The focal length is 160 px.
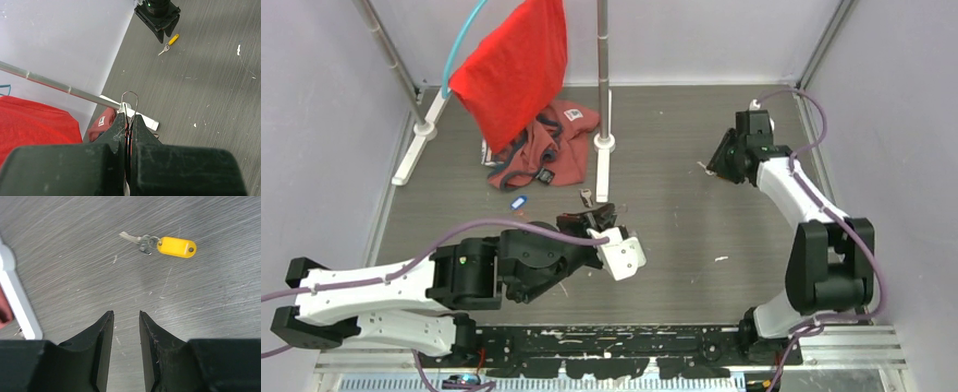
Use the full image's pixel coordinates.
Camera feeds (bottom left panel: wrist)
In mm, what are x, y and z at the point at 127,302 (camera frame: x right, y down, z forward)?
(-1, 10, 250)

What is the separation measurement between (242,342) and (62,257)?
0.28 m

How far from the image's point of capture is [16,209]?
27.7cm

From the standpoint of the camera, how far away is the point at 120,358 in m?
0.28

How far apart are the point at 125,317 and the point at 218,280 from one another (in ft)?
0.47

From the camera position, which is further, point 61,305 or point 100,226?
point 61,305

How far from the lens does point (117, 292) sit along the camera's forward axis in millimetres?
252

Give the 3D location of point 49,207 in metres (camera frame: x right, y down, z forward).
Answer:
(-0.127, -0.141, 0.254)

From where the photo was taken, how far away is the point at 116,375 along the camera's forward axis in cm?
29.7

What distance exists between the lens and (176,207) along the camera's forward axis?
19.5cm

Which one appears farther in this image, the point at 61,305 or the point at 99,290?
the point at 61,305

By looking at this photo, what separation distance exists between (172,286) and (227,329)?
0.09 metres

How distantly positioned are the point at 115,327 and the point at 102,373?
186 mm

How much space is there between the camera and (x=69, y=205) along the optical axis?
0.24m

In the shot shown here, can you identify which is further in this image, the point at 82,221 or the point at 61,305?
the point at 61,305

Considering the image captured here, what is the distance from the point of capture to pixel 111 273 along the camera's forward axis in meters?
0.25

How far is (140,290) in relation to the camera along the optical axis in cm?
23.8
